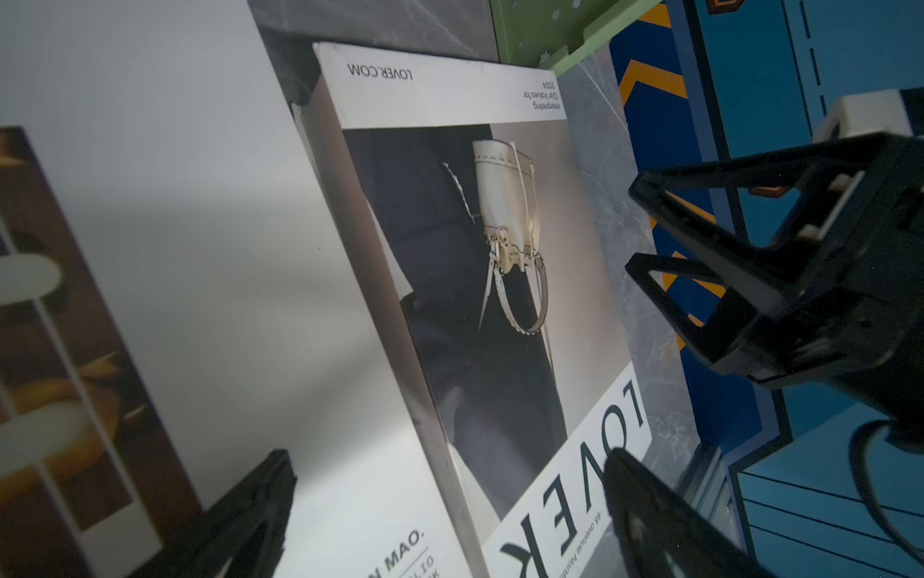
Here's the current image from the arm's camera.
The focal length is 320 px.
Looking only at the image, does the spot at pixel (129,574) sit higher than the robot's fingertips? no
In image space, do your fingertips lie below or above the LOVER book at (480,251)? below
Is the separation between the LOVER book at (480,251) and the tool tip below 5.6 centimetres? no
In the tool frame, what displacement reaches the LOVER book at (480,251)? right by 1.7 centimetres, then up by 2.8 centimetres, then forward by 9.1 centimetres
